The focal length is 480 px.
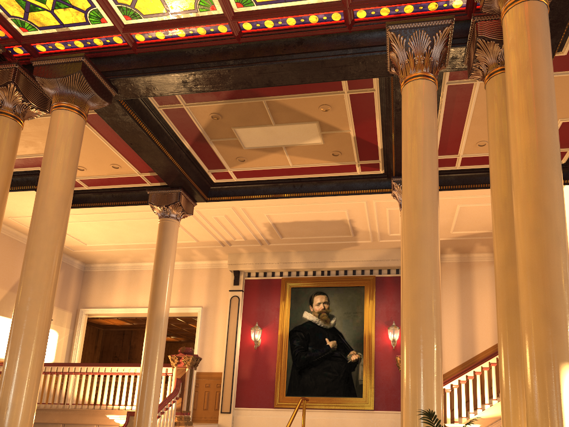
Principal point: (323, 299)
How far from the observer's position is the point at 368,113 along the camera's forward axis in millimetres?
6752

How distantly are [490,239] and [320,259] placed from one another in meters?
4.24

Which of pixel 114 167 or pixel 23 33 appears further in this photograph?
pixel 114 167

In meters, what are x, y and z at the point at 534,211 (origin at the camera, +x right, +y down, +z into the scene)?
(1.50, -0.63, 3.45)

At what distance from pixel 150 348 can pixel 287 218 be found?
4288 mm

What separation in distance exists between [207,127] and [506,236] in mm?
4862

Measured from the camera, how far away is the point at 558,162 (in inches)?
140

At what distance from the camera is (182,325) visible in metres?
15.5

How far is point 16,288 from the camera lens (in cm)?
1193

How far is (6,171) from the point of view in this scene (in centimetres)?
549

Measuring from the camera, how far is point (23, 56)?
5.80 meters

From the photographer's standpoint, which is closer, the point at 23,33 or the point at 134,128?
the point at 23,33

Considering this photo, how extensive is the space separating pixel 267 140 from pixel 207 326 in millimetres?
7139

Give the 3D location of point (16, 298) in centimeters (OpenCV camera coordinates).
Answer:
(-311, -1, 491)

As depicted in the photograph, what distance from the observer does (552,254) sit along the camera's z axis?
11.0 feet

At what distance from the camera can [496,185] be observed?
4.46m

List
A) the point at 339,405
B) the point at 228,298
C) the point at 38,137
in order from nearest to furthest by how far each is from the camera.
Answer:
the point at 38,137 → the point at 339,405 → the point at 228,298

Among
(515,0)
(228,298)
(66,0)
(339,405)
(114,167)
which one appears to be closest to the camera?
(515,0)

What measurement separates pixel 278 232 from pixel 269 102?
5079 mm

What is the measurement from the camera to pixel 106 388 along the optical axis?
9388 mm

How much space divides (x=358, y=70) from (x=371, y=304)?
7620 millimetres

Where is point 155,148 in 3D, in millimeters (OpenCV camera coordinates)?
(-2517, -2257, 7203)

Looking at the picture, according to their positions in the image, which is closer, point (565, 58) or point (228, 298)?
point (565, 58)
